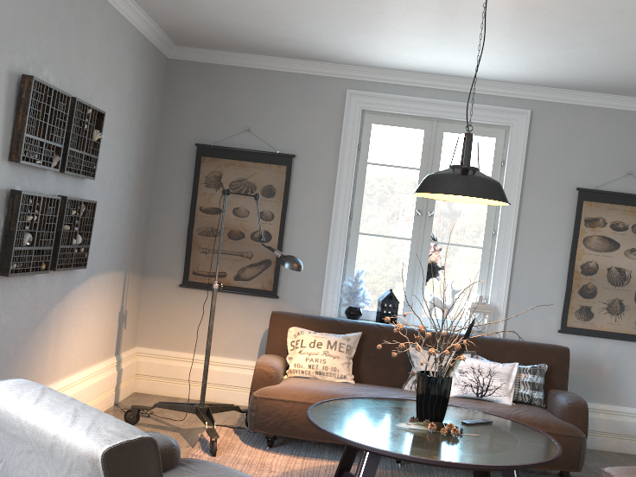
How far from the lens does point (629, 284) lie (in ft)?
19.2

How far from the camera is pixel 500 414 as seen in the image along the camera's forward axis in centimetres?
471

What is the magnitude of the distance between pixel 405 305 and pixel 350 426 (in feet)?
7.93

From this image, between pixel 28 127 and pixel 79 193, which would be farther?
pixel 79 193

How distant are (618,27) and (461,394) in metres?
2.45

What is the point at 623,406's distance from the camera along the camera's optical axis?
232 inches

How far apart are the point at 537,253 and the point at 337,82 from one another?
6.77ft

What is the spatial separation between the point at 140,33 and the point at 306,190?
1.68 meters

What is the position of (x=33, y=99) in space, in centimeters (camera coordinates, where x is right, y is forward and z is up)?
(-136, 372, 66)

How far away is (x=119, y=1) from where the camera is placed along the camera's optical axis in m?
4.84

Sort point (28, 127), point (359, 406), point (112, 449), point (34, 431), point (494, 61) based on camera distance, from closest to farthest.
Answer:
point (112, 449)
point (34, 431)
point (28, 127)
point (359, 406)
point (494, 61)

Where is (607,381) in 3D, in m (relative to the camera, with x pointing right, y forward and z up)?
(2.26, 5.90, -1.12)

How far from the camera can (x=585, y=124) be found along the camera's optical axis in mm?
5923

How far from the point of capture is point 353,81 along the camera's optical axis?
19.8ft

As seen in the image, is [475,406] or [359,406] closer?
[359,406]

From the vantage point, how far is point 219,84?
610 cm

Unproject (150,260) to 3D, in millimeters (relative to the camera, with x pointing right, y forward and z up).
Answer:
(-1326, 6126, -176)

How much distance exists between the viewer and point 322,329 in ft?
17.8

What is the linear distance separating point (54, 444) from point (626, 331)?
4845 millimetres

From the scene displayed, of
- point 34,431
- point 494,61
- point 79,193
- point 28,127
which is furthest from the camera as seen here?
point 494,61

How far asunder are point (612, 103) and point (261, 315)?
3189mm

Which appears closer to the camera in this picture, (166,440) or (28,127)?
(166,440)

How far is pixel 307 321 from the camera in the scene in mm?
5452
